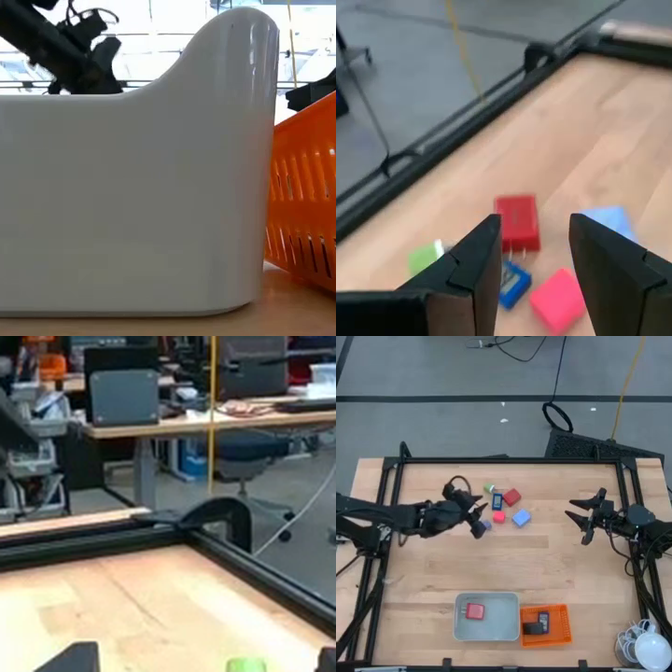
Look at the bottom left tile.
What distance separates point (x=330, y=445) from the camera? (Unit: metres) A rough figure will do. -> 4.87 metres
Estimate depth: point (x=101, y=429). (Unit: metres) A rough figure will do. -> 2.21 metres
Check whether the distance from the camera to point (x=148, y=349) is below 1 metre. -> No
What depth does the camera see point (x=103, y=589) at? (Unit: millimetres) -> 643 millimetres
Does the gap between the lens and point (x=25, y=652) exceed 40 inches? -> No
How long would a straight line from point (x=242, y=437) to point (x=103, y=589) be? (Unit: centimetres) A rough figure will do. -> 235 centimetres
